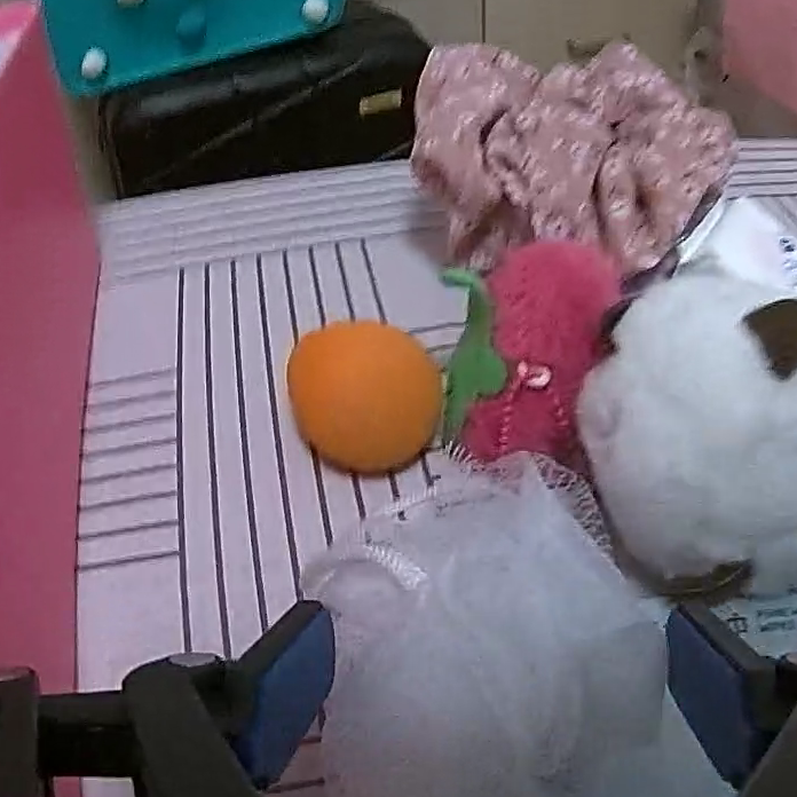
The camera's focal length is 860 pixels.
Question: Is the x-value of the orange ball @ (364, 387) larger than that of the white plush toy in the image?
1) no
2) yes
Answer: 1)

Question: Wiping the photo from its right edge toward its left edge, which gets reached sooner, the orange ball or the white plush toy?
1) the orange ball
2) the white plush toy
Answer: 2)

